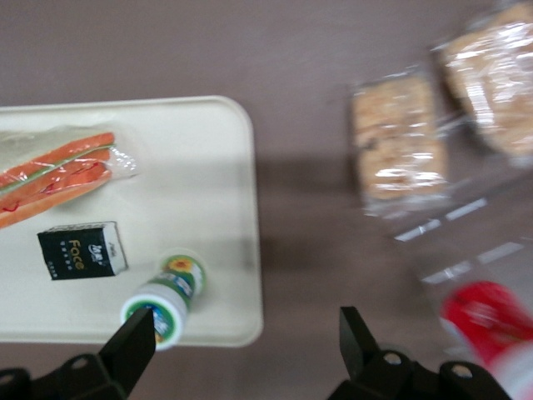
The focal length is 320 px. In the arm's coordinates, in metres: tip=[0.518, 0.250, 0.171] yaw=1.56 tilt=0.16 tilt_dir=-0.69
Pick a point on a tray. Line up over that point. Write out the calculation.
Tray: at (191, 199)
Spot straight below the gripper: (278, 209)
Offset right in the image ≈ -0.088 m
Offset up in the image ≈ 0.011 m
Image right, in the arm's axes = (cos(yaw), sin(yaw)) = (cos(1.56), sin(1.56)) = (0.011, 1.000)
Image up, in the arm's axes = (-sin(yaw), cos(yaw)) = (-1.000, 0.011)
Move = offset right · image right + offset up · image up = -0.088 · (0.011, 1.000) + 0.011 · (-1.000, 0.011) = (-0.012, -0.088) m
Goal = tip + move = (0.518, 0.250) + (-0.012, -0.088) = (0.506, 0.162) m
Distance to move = √((-0.012)² + (-0.088)²) = 0.089 m
Lined up before the move (within 0.02 m)? 0.089 ≥ 0.02, so no
